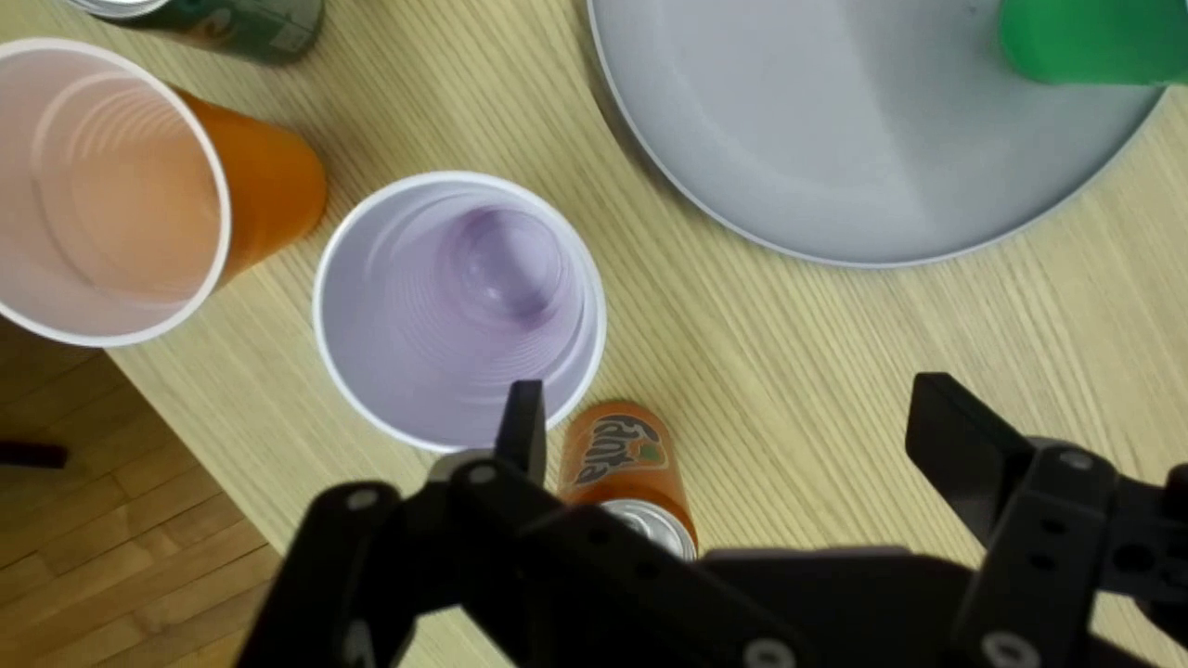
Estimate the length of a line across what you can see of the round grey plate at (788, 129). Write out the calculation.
Actual size ≈ 22.5 cm
Edge pixels: (633, 134), (1134, 134)
Apparent size = 1134 − 633 = 501 px
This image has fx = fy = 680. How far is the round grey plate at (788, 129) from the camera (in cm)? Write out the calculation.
Distance = focal length × actual size ÷ apparent size = 680 × 22.5 ÷ 501 = 30.5 cm
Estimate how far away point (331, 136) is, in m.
0.316
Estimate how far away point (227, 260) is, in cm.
21.7
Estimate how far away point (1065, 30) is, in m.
0.260
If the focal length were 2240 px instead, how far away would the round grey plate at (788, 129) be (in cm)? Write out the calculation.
Distance = focal length × actual size ÷ apparent size = 2240 × 22.5 ÷ 501 = 100.6 cm
